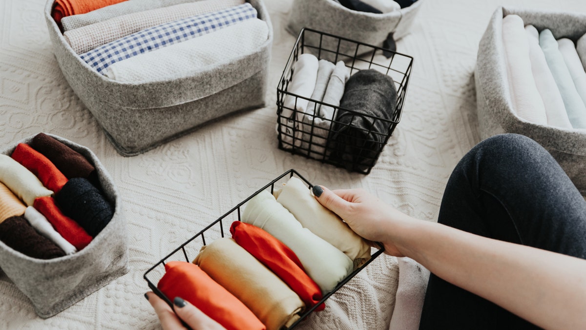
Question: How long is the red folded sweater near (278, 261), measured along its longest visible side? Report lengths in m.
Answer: It's about 0.144 m long.

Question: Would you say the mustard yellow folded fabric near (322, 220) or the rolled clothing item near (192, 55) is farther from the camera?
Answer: The rolled clothing item is deeper.

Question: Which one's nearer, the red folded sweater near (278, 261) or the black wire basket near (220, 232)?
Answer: The red folded sweater, it seems.

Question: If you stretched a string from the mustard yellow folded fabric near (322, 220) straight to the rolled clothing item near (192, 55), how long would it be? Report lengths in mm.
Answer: My estimate is 325 mm.

